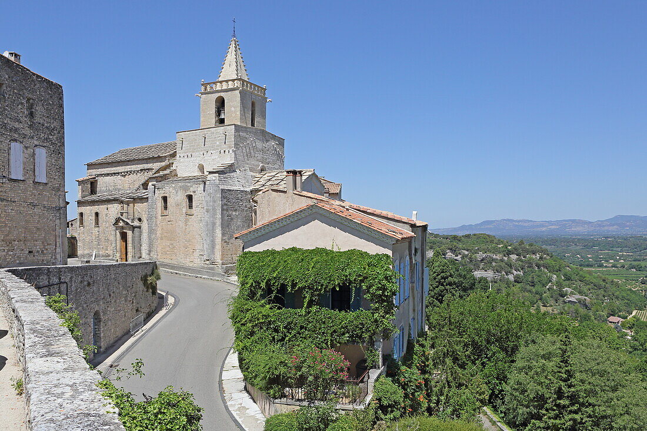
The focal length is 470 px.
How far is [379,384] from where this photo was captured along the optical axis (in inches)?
632

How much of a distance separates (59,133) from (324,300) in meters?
15.9

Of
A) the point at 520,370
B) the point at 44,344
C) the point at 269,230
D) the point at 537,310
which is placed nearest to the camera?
the point at 44,344

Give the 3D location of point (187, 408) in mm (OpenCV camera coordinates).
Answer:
(-2350, 3330, 8031)

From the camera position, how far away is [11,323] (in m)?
10.1

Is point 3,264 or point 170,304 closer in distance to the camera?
point 3,264

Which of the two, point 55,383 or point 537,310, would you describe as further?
point 537,310

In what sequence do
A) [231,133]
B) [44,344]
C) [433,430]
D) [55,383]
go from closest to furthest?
[55,383]
[44,344]
[433,430]
[231,133]

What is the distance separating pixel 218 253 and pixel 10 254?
16.9 metres

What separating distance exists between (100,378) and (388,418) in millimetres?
12358

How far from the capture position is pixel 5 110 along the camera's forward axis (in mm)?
19875

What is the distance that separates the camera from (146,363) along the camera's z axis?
721 inches

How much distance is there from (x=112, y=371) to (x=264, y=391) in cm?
598

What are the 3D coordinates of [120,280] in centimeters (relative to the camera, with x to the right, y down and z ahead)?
(-944, 303, 2162)

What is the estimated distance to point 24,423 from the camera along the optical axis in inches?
217

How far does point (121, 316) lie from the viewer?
70.7 ft

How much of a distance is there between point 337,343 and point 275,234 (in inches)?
198

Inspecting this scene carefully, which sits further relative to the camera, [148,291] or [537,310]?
[537,310]

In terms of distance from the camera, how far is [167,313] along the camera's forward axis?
2511 cm

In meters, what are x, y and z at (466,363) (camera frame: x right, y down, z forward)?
(7.75, 7.99, 25.17)

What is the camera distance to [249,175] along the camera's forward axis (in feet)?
129

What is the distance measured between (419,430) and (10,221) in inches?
737

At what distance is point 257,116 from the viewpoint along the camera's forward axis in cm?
4094
